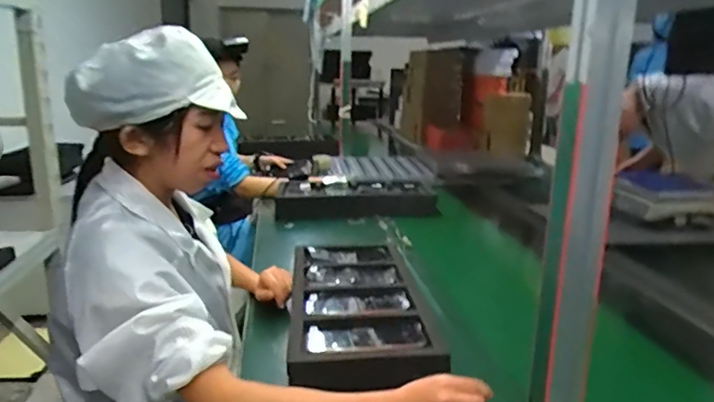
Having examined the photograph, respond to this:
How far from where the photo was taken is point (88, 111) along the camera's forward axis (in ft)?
2.387

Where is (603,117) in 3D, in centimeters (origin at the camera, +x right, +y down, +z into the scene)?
(23.8, -8.1, 51.9)

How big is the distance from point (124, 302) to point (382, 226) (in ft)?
2.920

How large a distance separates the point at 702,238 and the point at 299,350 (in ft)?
3.992

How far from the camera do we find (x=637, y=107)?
1939 millimetres

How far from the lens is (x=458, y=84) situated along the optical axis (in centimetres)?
272.9

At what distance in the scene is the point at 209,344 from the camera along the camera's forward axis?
655 mm

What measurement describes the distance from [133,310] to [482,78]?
226.9cm

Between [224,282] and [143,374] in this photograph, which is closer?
[143,374]

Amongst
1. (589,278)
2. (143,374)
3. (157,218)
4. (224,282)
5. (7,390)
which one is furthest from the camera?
(7,390)

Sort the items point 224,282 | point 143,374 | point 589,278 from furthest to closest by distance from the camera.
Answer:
1. point 224,282
2. point 143,374
3. point 589,278

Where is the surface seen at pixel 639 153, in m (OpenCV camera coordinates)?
(1.179, -0.197, 2.240)

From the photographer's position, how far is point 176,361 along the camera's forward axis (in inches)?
24.85

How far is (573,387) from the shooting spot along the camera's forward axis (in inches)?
23.40

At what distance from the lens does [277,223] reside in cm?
152.2

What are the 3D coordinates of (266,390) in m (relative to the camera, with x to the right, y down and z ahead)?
(-0.107, 0.225, 0.635)

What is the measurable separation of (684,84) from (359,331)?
1461 millimetres

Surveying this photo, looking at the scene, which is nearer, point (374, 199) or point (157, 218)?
point (157, 218)

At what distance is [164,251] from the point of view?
0.765 m

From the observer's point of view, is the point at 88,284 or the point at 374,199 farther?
the point at 374,199

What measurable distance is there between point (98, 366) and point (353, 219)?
3.179 ft

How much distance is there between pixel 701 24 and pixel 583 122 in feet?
4.091

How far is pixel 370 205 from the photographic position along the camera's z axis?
62.19 inches
